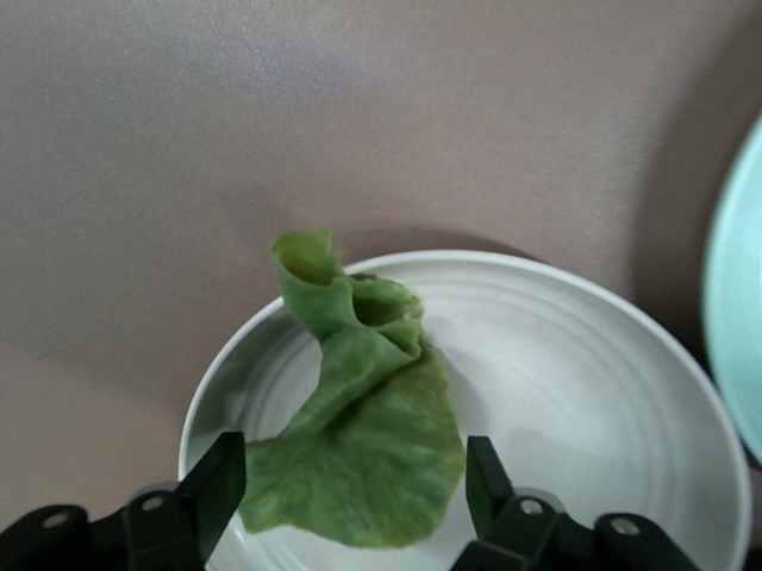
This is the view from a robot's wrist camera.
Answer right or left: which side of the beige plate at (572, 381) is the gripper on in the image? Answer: left
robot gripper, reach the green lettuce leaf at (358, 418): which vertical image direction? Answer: up
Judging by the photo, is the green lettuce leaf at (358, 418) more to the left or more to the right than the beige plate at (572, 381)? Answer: left
